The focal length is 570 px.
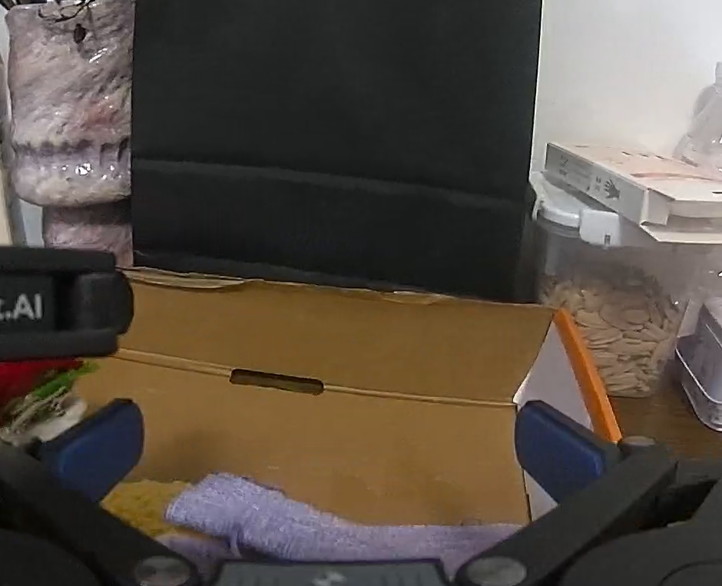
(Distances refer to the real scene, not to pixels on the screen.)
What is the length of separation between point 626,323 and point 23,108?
425mm

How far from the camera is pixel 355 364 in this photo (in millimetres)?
336

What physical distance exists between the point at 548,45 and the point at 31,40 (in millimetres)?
363

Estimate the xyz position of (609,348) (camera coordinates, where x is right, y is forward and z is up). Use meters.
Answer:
(0.156, 0.333, -0.036)

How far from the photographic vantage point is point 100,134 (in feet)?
1.14

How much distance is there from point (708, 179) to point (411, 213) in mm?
185

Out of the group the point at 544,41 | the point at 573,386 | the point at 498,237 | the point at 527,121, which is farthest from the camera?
the point at 544,41

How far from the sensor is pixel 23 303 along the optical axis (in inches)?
3.94

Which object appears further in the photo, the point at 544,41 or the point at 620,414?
the point at 544,41

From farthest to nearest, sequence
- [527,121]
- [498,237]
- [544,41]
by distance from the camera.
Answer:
[544,41] > [498,237] > [527,121]

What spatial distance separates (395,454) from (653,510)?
0.23 metres

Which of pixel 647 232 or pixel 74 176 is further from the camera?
pixel 74 176

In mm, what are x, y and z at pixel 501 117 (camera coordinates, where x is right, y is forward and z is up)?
(75, 286, 92)

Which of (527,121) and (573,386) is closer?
(573,386)

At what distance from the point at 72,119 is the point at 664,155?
427 millimetres

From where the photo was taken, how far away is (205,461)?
0.28 metres

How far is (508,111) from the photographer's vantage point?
28.4 cm

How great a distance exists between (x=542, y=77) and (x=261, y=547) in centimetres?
36.0

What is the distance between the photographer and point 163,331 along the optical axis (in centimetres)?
34.7

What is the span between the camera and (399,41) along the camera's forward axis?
28.7 cm

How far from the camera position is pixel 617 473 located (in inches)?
3.11

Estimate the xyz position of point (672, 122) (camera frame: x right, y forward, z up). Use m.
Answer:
(0.237, 0.371, 0.125)

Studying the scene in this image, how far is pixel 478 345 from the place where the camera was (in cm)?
32.0
